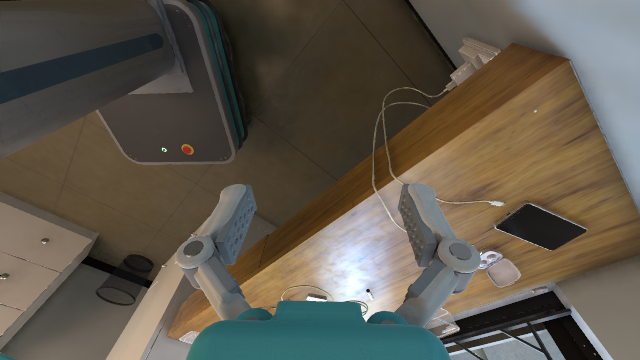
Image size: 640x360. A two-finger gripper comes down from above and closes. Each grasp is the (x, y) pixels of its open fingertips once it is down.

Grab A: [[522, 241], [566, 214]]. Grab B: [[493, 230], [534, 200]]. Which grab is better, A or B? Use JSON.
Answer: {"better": "A", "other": "slips"}

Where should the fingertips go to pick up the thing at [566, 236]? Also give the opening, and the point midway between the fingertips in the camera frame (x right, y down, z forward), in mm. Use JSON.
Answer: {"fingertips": [[521, 240], [563, 213]], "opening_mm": 90, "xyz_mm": [437, 94, 486]}

